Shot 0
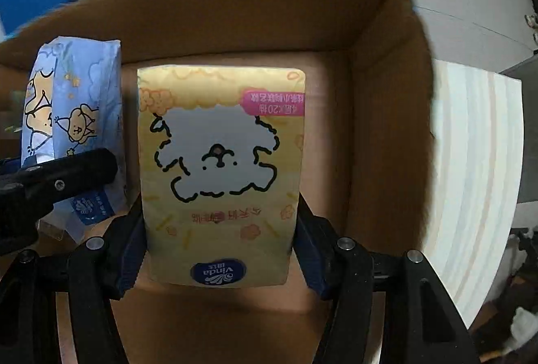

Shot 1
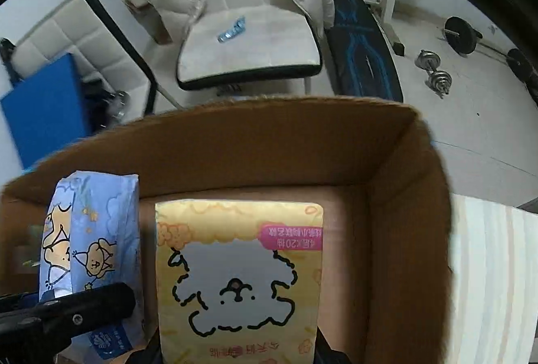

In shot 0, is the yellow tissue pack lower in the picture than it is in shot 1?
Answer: No
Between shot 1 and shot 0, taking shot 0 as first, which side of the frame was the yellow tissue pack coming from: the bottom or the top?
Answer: The top
